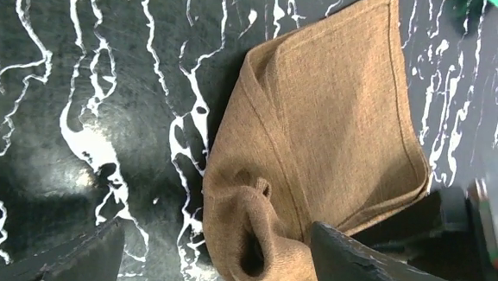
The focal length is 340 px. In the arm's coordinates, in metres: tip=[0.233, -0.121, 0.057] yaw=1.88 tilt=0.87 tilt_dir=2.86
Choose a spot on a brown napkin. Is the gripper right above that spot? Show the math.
Brown napkin: pixel (317, 143)
Going straight down, the gripper lands at: (169, 205)
Offset right in the picture ~ 0.118 m
Offset up in the picture ~ 0.033 m
Picture right, in the arm's axes = (cos(yaw), sin(yaw)) = (cos(1.88), sin(1.88)) = (-0.304, 0.953)
Picture up, in the arm's axes = (-sin(yaw), cos(yaw)) = (-0.953, -0.304)
Move = offset right * picture right + offset up * picture up = 0.118 * (-0.304, 0.953) + 0.033 * (-0.953, -0.304) = (-0.067, 0.102) m
New position = tip + move = (0.233, -0.121) + (-0.067, 0.102) = (0.166, -0.019) m
Length of the move = sqrt((-0.067)**2 + 0.102**2) = 0.122 m
Lined up (within 0.02 m)? 0.122 >= 0.02, so no
